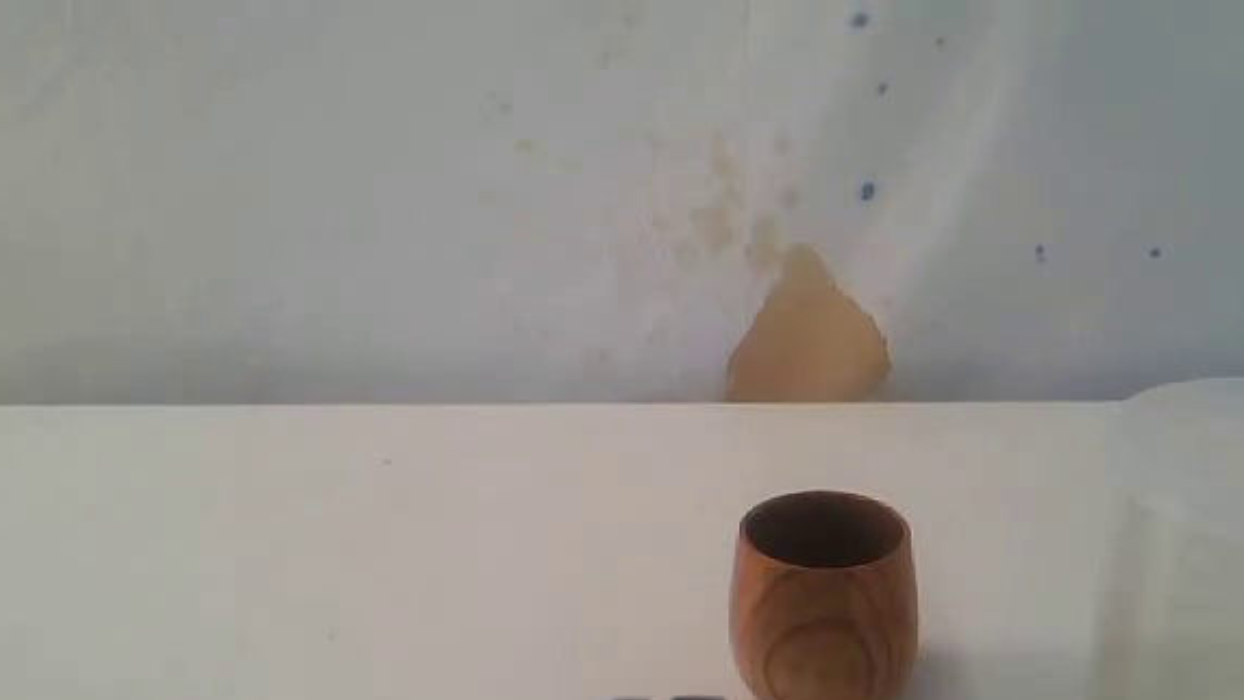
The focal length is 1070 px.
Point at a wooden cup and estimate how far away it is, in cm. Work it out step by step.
Position in the image: (825, 605)
Opposite edges: (729, 610), (918, 610)
Apparent size = 918 - 729 = 189 px
Actual size ≈ 7.4 cm
Depth = focal length · actual size / apparent size = 1070 · 7.4 / 189 = 41.9 cm
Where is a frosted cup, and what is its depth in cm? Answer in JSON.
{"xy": [1227, 633], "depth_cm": 32.0}
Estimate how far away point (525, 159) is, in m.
0.73
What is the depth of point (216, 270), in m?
0.79
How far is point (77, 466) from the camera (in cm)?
71.5
